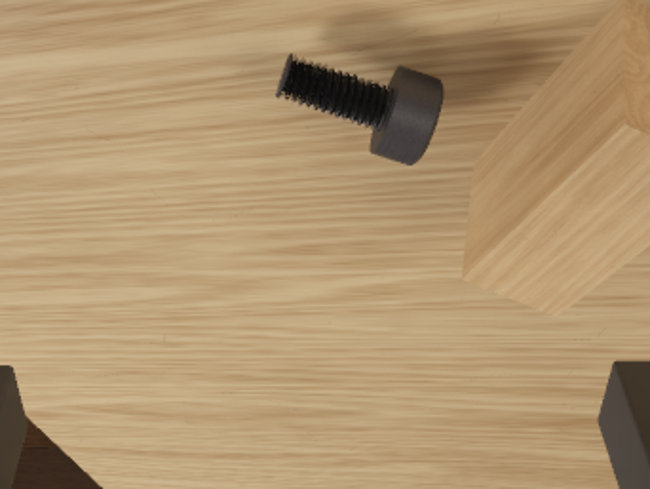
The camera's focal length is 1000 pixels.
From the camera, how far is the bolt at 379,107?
24.6 centimeters.
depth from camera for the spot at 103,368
41.7 centimeters.
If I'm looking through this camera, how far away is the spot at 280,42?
25.3 centimeters.
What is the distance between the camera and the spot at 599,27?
23.0 centimeters.
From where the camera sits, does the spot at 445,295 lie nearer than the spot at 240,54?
Nope.
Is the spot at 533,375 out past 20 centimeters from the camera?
Yep.
